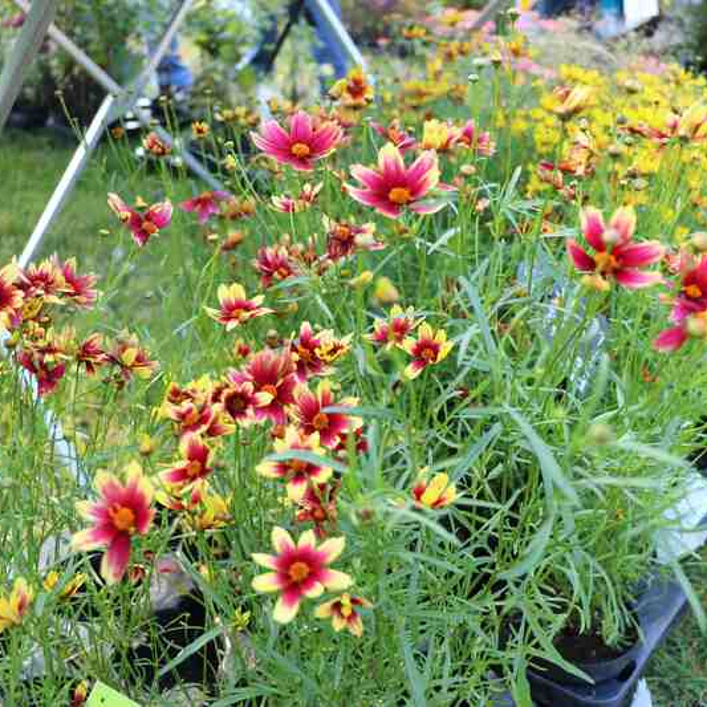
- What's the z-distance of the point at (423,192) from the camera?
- 0.635 m.
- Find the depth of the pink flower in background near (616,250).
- 0.564 m.
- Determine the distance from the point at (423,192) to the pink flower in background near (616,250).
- 0.115 m.
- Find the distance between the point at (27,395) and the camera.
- 0.661 m.
